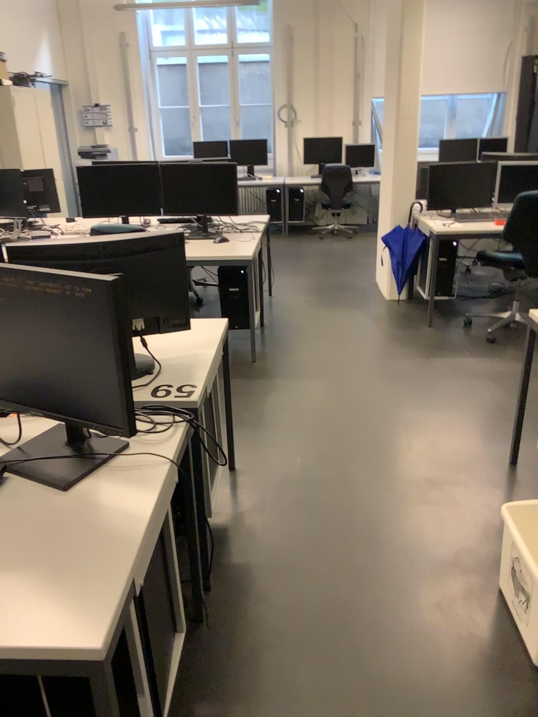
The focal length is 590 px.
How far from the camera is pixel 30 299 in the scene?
133cm

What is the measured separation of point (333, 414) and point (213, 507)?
99cm

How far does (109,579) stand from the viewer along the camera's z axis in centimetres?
108

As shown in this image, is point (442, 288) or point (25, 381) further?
point (442, 288)

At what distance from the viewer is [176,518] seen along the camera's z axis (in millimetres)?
1764

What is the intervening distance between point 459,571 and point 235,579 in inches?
31.0

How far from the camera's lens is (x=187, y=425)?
69.7 inches

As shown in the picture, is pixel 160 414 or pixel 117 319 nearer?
pixel 117 319

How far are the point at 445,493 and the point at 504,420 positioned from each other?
2.56 feet

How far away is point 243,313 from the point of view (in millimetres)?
4125

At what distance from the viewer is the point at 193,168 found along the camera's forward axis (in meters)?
4.22

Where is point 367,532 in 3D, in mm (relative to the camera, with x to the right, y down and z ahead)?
(385, 704, 2301)

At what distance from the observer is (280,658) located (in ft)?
5.82

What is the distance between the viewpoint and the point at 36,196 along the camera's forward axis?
4312 mm

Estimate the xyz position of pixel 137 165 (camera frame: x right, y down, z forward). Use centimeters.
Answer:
(-93, -132, 424)

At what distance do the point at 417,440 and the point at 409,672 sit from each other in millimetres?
1369

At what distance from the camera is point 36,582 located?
1.08 meters

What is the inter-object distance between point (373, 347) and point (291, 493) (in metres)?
1.83

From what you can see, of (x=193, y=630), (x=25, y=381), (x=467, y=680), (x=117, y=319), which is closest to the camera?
(x=117, y=319)

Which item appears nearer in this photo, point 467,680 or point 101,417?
point 101,417

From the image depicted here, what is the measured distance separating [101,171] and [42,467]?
3244mm

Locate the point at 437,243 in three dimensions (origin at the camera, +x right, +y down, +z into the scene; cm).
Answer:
(132, -84, 464)

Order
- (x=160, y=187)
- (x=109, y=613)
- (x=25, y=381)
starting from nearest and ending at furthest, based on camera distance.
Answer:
(x=109, y=613) → (x=25, y=381) → (x=160, y=187)
